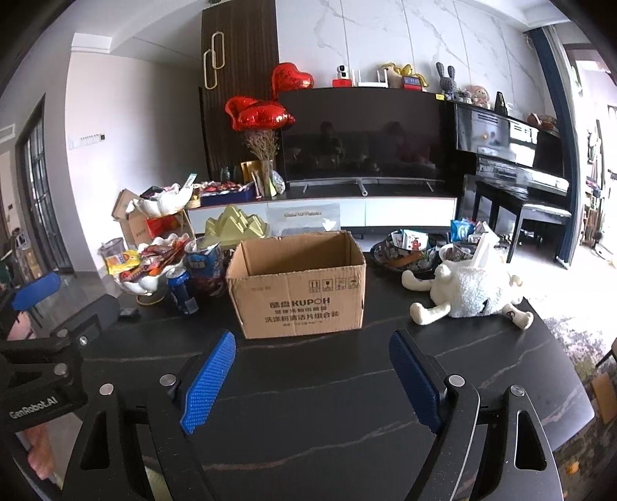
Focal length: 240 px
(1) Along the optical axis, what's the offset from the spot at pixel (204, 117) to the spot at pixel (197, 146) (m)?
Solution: Around 1.60 meters
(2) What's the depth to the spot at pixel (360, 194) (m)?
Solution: Around 1.49 meters
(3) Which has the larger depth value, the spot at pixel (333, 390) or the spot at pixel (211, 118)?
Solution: The spot at pixel (211, 118)
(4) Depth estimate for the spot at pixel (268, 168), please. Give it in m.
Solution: Around 1.58 meters
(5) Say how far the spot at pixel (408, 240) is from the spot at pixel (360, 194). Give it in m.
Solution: Around 0.98 meters
